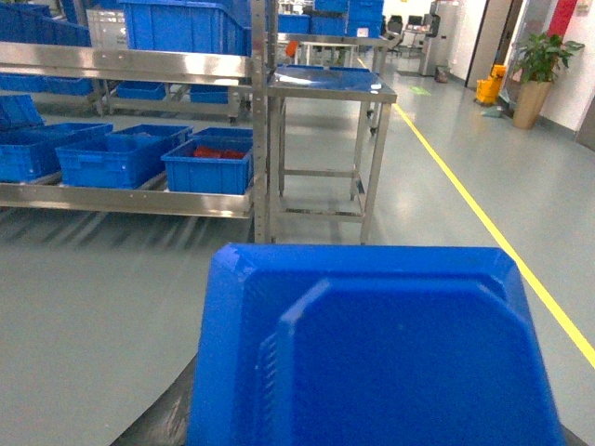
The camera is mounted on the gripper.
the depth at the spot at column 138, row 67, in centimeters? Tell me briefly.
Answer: The distance from the camera to the spot at column 138, row 67 is 132.9 cm.
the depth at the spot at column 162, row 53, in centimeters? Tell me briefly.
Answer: The distance from the camera to the spot at column 162, row 53 is 130.6 cm.
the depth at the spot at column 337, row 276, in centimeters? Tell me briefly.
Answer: The distance from the camera to the spot at column 337, row 276 is 7.0 cm.
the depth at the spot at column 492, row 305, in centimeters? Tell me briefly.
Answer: The distance from the camera to the spot at column 492, row 305 is 6.5 cm.
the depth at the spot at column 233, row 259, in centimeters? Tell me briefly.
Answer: The distance from the camera to the spot at column 233, row 259 is 7.8 cm.
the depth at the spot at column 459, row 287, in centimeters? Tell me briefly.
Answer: The distance from the camera to the spot at column 459, row 287 is 6.6 cm.
